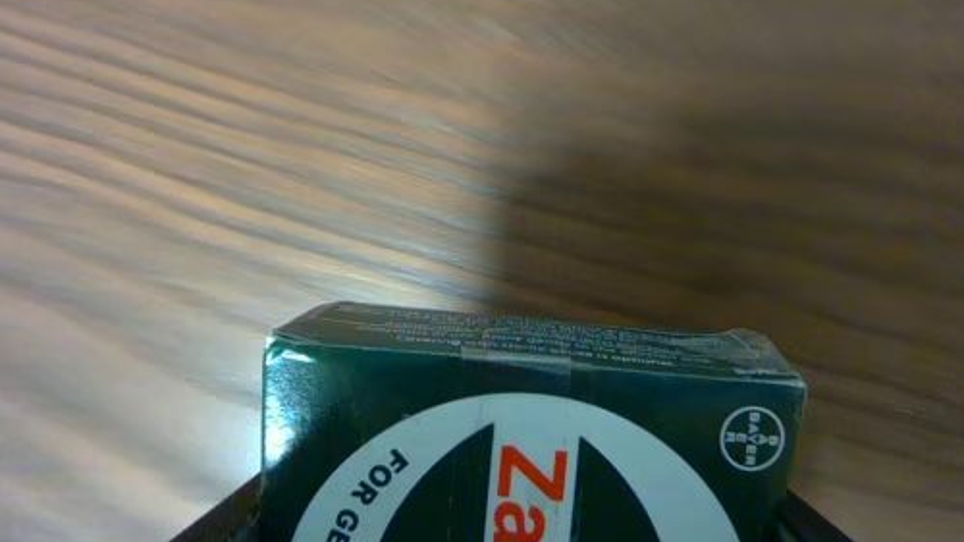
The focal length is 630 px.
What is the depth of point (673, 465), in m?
0.072
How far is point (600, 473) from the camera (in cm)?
7.2
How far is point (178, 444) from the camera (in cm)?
14.4
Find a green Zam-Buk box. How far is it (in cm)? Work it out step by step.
Pixel: (527, 467)
Edges: (265, 467), (785, 476)
Size in the image = √((785 - 265)² + (476 - 467)²) = 520 px
True size ≈ 6.1 cm
Depth = focal length · true size / size in the image = 630 · 6.1 / 520 = 7.4 cm
